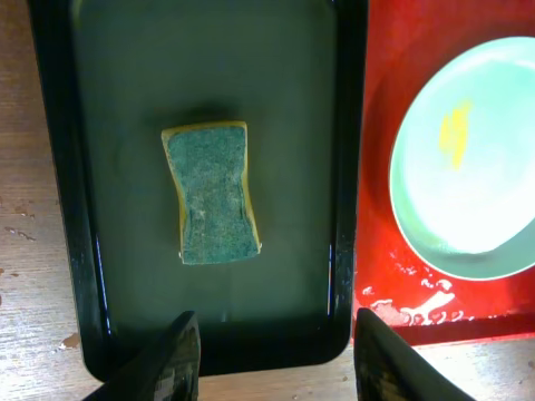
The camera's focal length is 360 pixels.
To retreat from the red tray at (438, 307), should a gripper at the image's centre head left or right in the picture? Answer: Left
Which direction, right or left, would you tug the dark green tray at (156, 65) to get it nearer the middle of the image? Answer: Right
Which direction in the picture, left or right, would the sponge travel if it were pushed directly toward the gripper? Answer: Right
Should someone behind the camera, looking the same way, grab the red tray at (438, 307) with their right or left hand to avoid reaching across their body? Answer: Right
